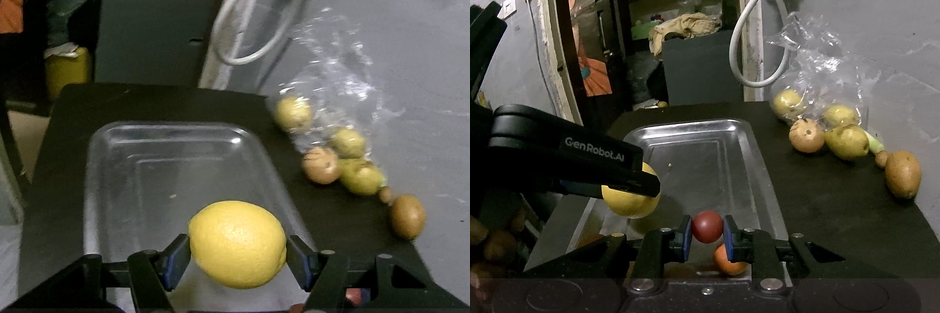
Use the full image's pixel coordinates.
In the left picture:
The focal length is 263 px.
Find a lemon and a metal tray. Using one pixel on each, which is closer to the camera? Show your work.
Lemon: pixel (237, 243), depth ≈ 13.7 cm
Metal tray: pixel (180, 158), depth ≈ 29.5 cm
Comparison: 13.7 < 29.5
Closer to the camera: lemon
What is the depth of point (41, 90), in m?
1.122
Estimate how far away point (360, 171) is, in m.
0.325
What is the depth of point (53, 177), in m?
0.220
